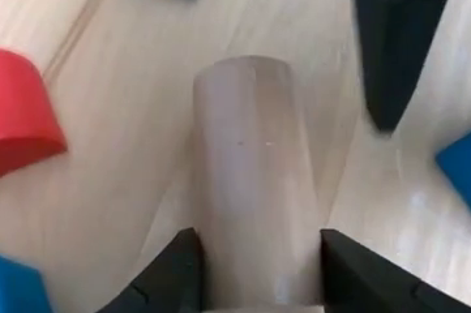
Question: For a two-finger grasp, how wide is the plain wood cylinder, in cm? Number only.
Answer: 2.8

Question: What is the real-world size of the plain wood cylinder at its longest, in cm? Number only.
Answer: 5.8

Question: Please report the distance between the lens and the plain wood cylinder. Give it in cm. Number only.
Answer: 9.4

